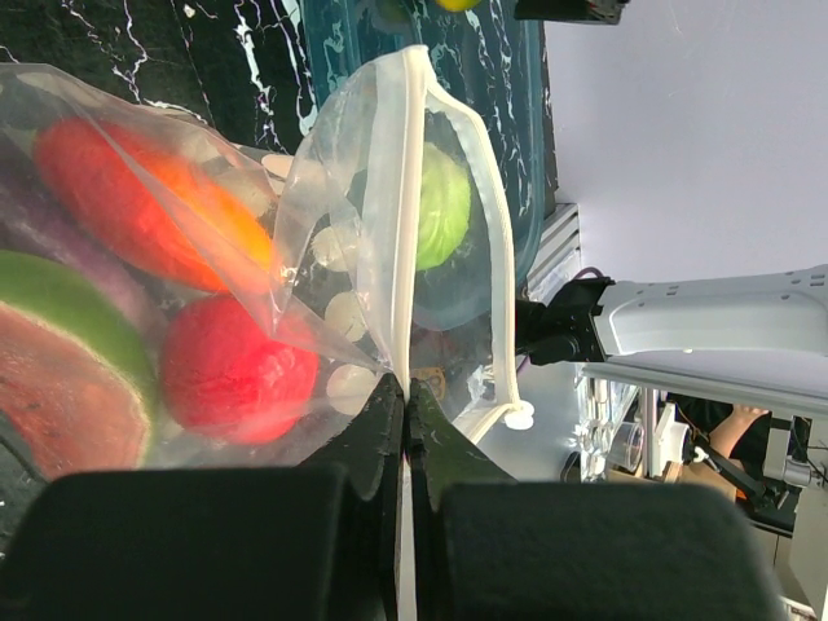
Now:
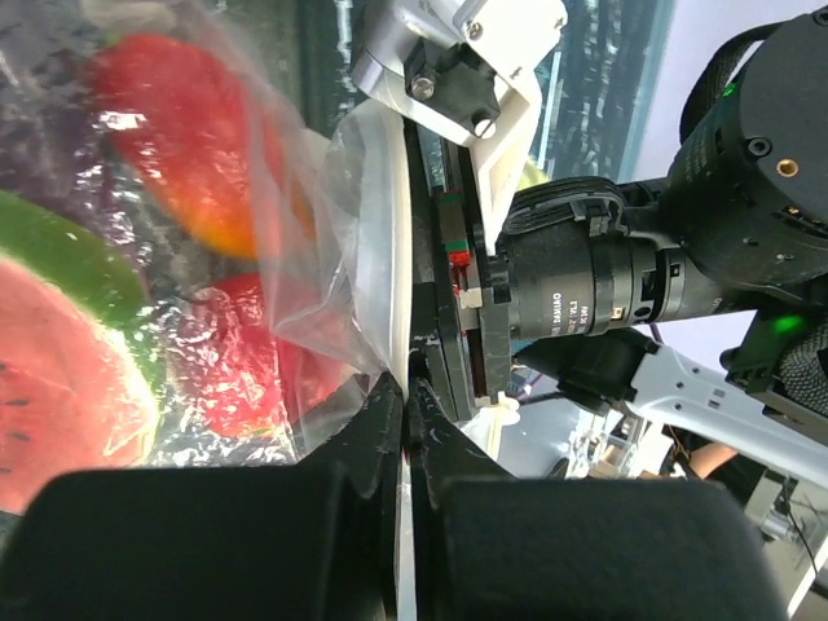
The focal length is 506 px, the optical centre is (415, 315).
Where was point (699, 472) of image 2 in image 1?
[721, 451]
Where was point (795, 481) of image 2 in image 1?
[802, 426]
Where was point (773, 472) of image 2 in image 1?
[778, 421]
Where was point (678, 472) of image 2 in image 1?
[701, 456]
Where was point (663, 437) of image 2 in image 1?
[677, 424]
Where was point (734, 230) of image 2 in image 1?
moved
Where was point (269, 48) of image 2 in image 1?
[190, 85]
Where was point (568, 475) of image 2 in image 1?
[583, 469]
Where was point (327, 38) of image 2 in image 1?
[238, 73]
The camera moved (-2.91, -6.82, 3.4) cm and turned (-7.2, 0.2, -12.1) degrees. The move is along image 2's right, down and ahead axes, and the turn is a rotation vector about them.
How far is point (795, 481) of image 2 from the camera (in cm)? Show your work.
Match in image 1: (802, 426)
Lens distortion: small
With the camera's turn undone = (802, 426) rotated by (7.2, -0.2, 12.1) degrees = (764, 436)
Disparity in y = 436 - 481 = -45 px
Pixels from centre = 436 - 315 = 121 px
Depth = (focal length × move down - pixels from centre × move ahead) / disparity = (506 × (-6.82) - 121 × 3.4) / (-45) = (-3450.92 - 411.4) / (-45) = -3862.32 / (-45) = 85.8 cm
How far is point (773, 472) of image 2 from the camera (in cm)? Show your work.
Match in image 1: (778, 421)
Lens distortion: small
With the camera's turn undone = (778, 421) rotated by (7.2, -0.2, 12.1) degrees = (743, 427)
Disparity in y = 427 - 472 = -45 px
Pixels from centre = 427 - 315 = 112 px
Depth = (focal length × move down - pixels from centre × move ahead) / disparity = (506 × (-6.82) - 112 × 3.4) / (-45) = (-3450.92 - 380.8) / (-45) = -3831.72 / (-45) = 85.1 cm
